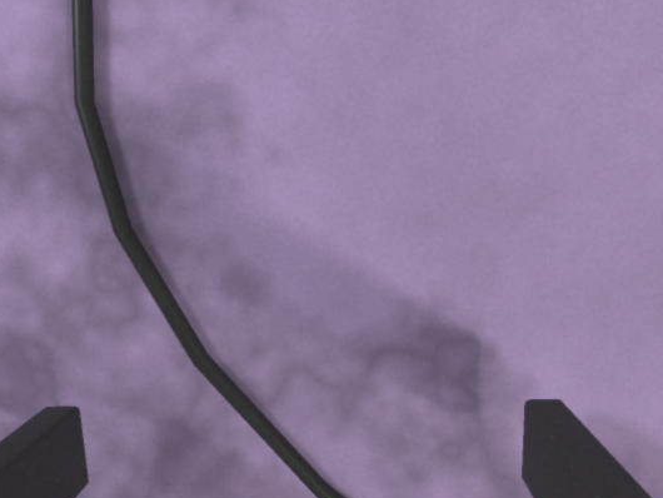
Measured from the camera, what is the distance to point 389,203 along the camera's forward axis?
0.125 m

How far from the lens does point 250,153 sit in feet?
0.408

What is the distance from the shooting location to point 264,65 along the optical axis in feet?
0.401

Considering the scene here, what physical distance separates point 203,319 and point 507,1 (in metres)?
0.102

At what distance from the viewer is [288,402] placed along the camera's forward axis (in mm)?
131

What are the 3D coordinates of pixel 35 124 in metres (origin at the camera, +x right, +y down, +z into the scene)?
(-0.069, -0.029, 0.125)

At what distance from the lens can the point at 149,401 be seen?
5.18 inches

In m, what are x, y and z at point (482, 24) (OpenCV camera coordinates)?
(0.034, -0.051, 0.120)

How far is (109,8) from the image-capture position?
0.122 metres

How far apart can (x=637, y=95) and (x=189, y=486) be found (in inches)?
5.71

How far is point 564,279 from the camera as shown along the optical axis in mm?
125

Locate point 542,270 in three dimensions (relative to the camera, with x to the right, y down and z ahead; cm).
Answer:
(5.1, 0.5, 12.5)

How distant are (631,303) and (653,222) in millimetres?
20

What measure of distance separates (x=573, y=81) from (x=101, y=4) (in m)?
0.109

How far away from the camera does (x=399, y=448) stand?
0.131 meters

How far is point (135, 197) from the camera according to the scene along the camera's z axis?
0.415 ft
